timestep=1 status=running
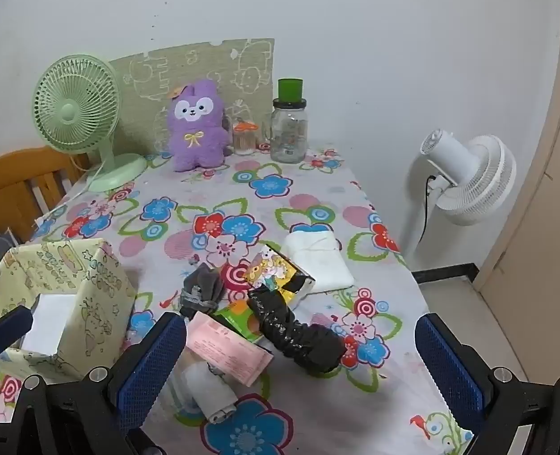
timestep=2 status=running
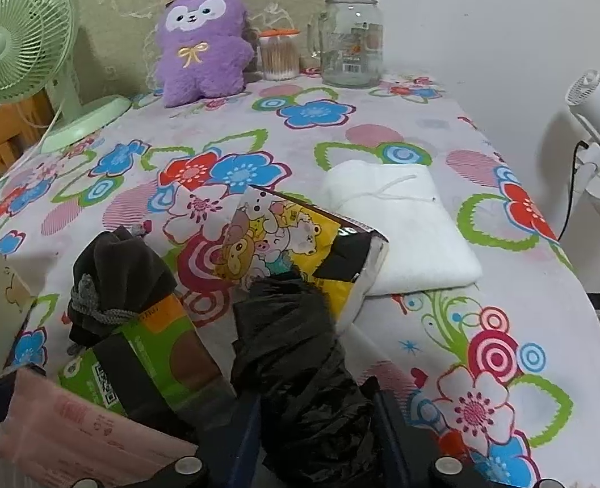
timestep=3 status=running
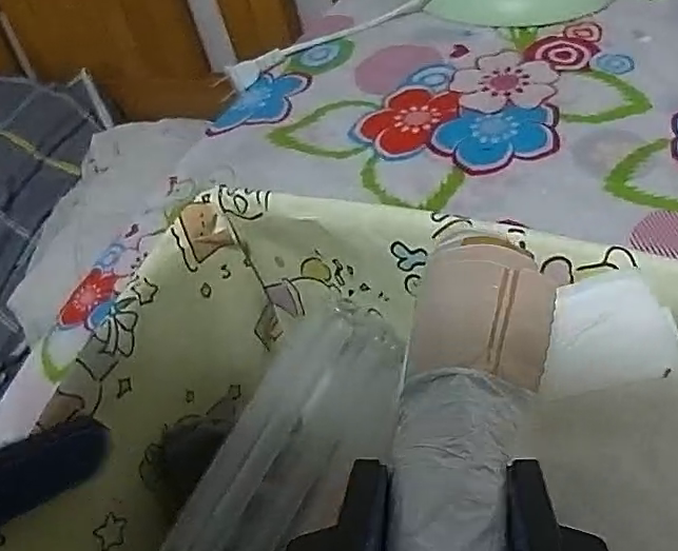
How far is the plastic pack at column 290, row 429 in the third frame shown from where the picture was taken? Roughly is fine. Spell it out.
Eighteen centimetres.

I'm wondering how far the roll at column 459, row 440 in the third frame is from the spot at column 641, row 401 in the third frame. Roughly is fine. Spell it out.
Five centimetres.

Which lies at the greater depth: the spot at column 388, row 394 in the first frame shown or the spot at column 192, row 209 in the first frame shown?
The spot at column 192, row 209 in the first frame shown.

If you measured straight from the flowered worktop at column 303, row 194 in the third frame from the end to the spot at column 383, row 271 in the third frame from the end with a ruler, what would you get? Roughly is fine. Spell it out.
Twenty-one centimetres.

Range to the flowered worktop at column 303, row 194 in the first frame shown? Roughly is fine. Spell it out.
Fifty centimetres.

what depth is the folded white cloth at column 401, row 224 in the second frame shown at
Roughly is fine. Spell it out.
Eighteen centimetres.

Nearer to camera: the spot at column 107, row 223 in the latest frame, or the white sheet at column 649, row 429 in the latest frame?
The white sheet at column 649, row 429 in the latest frame.

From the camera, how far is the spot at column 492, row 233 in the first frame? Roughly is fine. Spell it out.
One hundred four centimetres.

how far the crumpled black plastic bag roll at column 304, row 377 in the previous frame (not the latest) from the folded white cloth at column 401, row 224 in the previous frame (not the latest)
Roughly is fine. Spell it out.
Ten centimetres.

